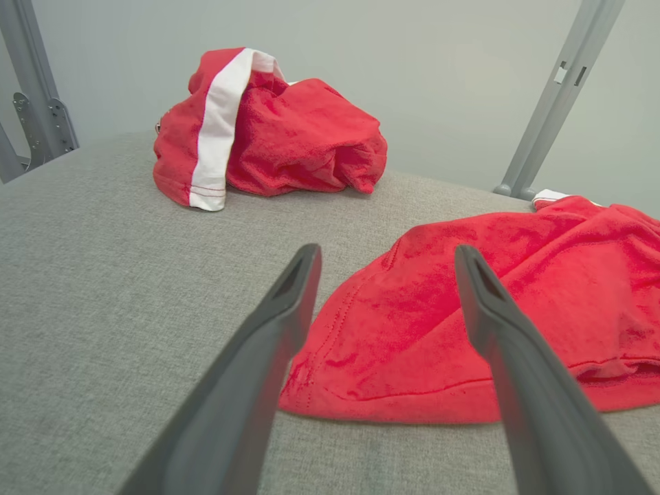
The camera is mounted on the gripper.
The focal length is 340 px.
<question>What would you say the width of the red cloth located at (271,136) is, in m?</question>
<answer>roughly 0.124 m</answer>
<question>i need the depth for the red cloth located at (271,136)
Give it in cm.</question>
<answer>roughly 27.2 cm</answer>
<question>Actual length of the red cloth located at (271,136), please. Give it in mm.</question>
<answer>roughly 177 mm</answer>
